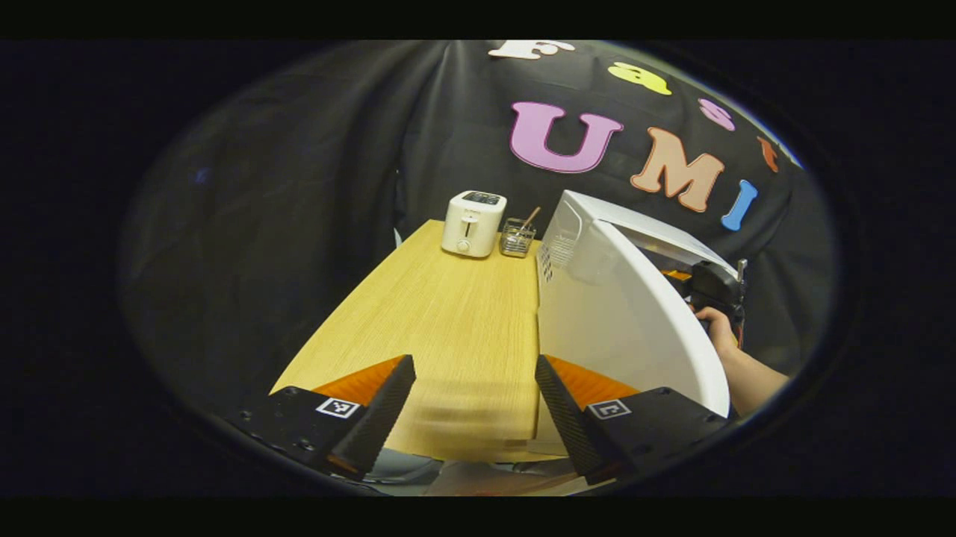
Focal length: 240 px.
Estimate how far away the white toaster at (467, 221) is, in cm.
54.2
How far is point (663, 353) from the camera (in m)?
0.120
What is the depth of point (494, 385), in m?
0.291
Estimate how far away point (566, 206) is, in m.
0.486
